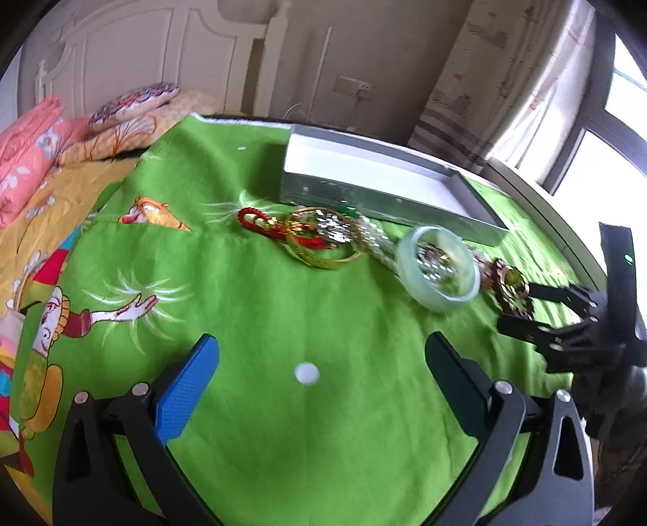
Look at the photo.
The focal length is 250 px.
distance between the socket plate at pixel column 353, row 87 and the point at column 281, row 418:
120.0 centimeters.
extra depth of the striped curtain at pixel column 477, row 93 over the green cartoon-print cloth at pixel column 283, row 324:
48.1 centimeters.
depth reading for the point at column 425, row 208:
23.6 centimeters.
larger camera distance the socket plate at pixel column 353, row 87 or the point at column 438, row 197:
The socket plate at pixel column 353, row 87.
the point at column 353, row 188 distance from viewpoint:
21.7 centimeters.
